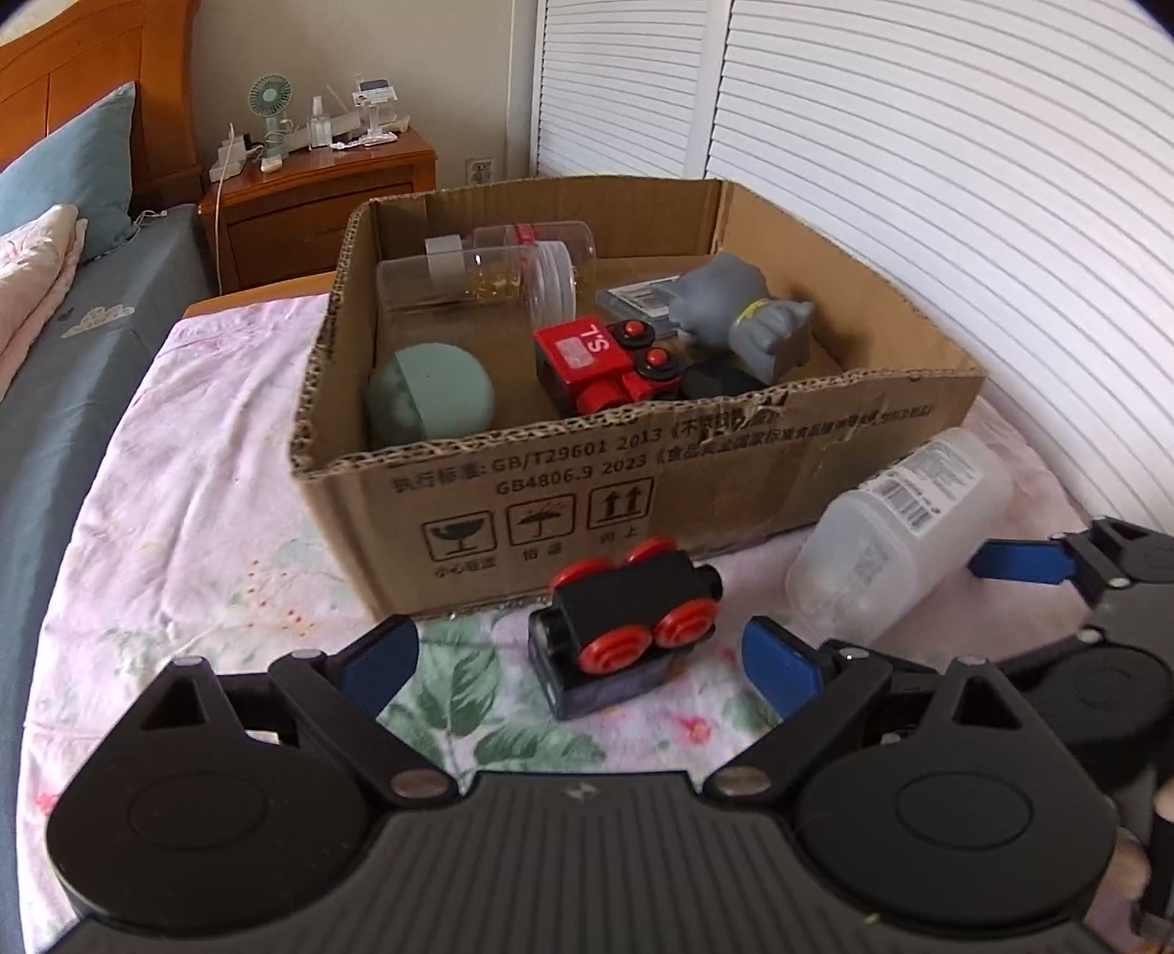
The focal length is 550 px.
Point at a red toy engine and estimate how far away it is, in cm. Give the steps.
Pixel: (593, 365)
Endpoints: (538, 376), (665, 349)
Apparent size = sqrt((665 - 538)^2 + (376 - 349)^2) = 130 px
Real size: about 5.3 cm
Depth = focal length * real size / apparent size = 550 * 5.3 / 130 = 22.4 cm
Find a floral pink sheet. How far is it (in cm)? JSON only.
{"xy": [197, 548], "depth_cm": 19.0}
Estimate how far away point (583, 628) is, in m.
0.134
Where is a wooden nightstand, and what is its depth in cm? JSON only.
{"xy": [283, 220], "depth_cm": 81.8}
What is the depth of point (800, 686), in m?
0.107
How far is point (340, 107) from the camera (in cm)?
97.1
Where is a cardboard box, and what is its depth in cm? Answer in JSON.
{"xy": [442, 525], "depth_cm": 14.6}
